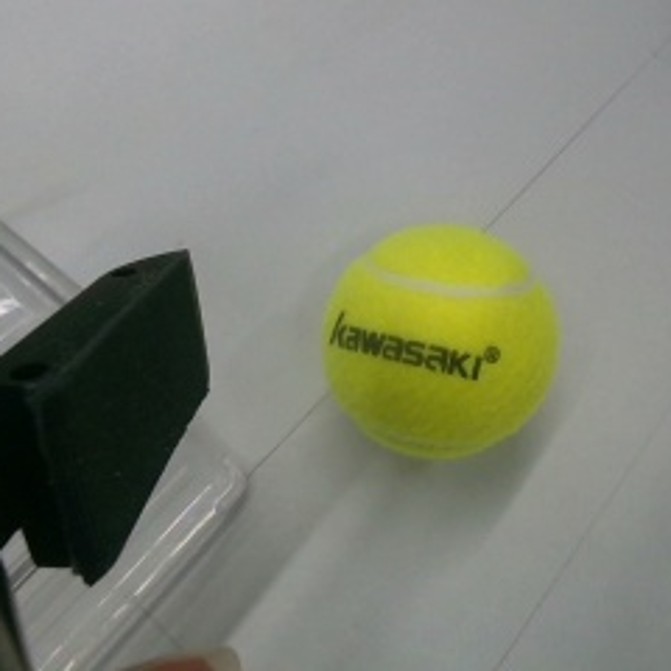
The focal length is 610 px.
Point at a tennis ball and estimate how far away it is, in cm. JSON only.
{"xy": [440, 320], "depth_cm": 14.5}
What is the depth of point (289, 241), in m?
0.22
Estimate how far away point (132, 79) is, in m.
0.26
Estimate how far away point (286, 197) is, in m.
0.23
